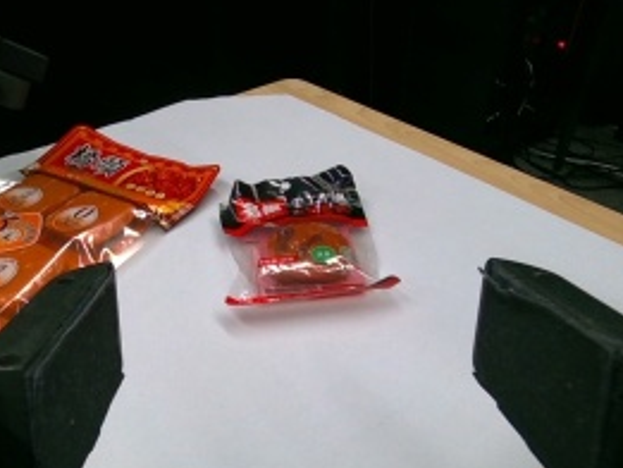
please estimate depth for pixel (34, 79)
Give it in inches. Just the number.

17.9

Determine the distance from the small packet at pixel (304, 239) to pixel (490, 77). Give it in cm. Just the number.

139.8

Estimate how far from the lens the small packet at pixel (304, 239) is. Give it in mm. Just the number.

380

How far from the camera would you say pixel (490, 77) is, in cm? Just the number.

159.4

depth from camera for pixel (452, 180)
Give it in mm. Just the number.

492

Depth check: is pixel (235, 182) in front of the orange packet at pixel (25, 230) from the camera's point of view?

No.

